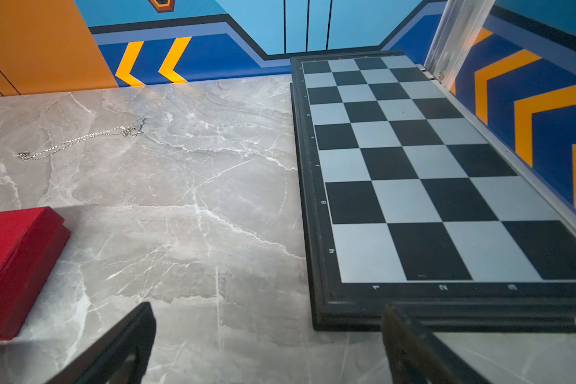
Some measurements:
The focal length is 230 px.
Is the chessboard @ (432, 232) to your left, gripper-wise?
Answer: No
gripper pushed 23 millimetres where it points... still short of the chessboard @ (432, 232)?
Answer: Yes
How far away along the pointing direction is the red jewelry box @ (4, 248) from the gripper fingertips? Roughly is fine. Spell it out.
Answer: Fifty-nine millimetres
Right or left: which way to slide the gripper toward the red jewelry box @ (4, 248)?
Answer: Left
